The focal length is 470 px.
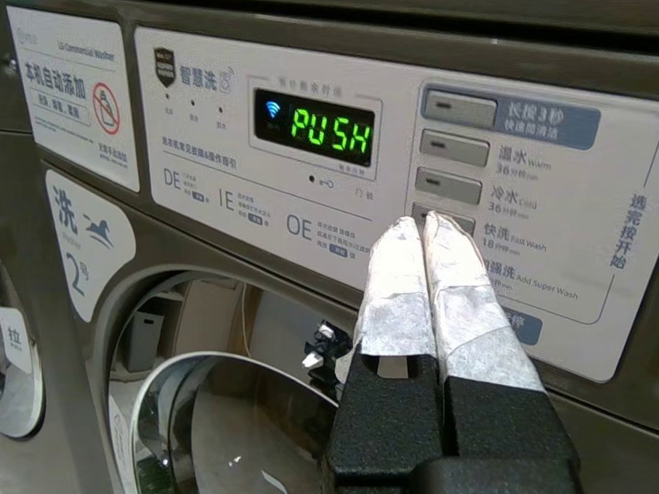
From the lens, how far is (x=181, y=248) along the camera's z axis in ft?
1.095

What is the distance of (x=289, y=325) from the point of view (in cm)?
30.3

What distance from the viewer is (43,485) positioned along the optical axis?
89.9cm

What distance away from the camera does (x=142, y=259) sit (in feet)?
1.234

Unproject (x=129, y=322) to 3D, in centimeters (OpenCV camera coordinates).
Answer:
(-18.2, 7.0, 45.3)

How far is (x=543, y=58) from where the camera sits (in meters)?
0.154

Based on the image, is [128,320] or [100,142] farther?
[128,320]

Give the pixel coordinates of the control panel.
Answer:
(417, 182)

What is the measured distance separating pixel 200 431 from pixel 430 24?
50.5cm

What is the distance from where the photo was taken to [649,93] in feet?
0.456

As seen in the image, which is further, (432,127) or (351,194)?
(351,194)

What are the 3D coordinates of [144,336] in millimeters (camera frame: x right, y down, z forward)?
(-165, 81, 442)

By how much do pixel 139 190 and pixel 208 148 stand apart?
93mm

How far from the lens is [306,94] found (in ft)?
0.720

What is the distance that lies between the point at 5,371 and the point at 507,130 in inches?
35.66

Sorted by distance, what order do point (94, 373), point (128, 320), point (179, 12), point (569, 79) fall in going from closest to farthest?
point (569, 79) < point (179, 12) < point (128, 320) < point (94, 373)

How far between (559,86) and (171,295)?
319mm

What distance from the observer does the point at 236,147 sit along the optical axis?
10.29 inches
